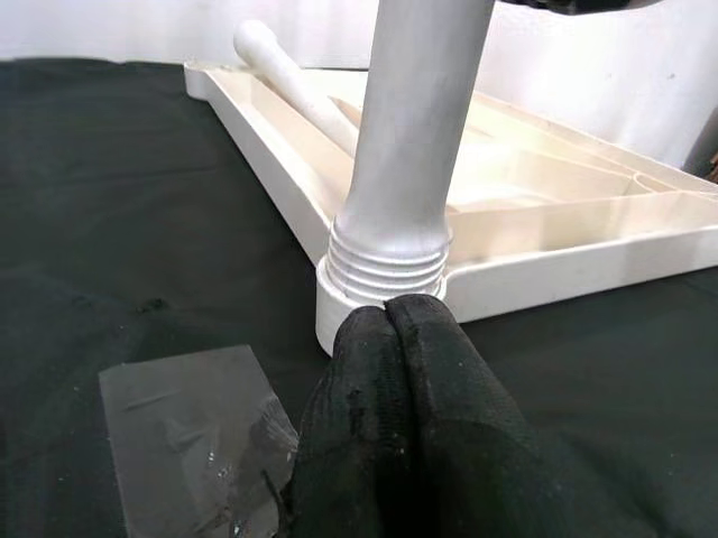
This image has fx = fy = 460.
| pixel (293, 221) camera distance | 26.7 centimetres |
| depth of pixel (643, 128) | 98.0 centimetres |
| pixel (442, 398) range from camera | 6.3 centimetres |
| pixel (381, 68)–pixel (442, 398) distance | 11.6 centimetres |
